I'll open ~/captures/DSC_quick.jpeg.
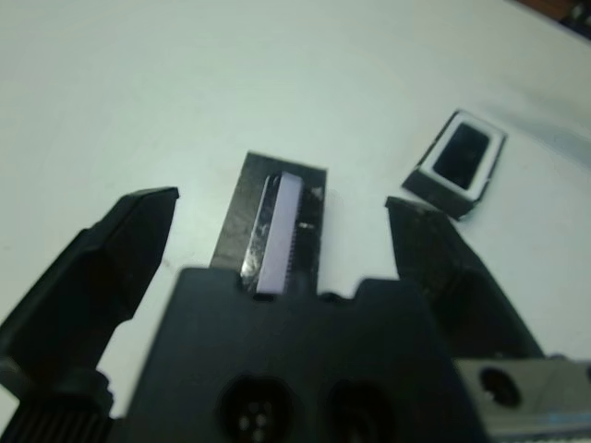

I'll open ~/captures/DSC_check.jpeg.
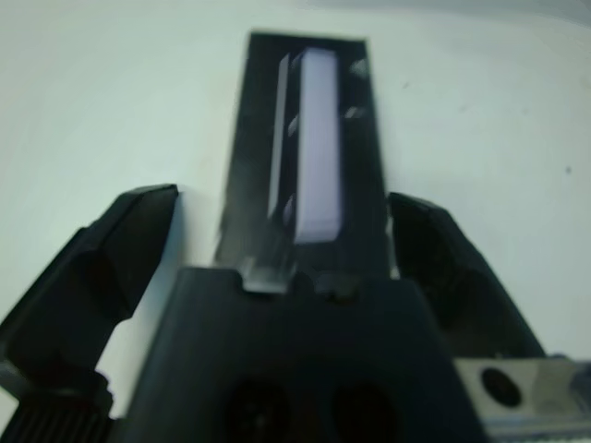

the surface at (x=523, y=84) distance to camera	15 cm
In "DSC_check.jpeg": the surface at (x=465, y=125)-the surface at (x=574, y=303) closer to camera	the surface at (x=574, y=303)
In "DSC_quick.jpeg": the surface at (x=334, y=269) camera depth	17 cm
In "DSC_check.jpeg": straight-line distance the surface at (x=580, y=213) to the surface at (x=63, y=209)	23 cm
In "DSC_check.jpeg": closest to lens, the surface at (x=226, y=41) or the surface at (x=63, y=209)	the surface at (x=63, y=209)
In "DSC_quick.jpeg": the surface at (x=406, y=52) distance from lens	34 cm
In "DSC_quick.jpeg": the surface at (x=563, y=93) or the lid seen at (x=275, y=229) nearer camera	the lid seen at (x=275, y=229)
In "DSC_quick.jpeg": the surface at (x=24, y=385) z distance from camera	5 cm
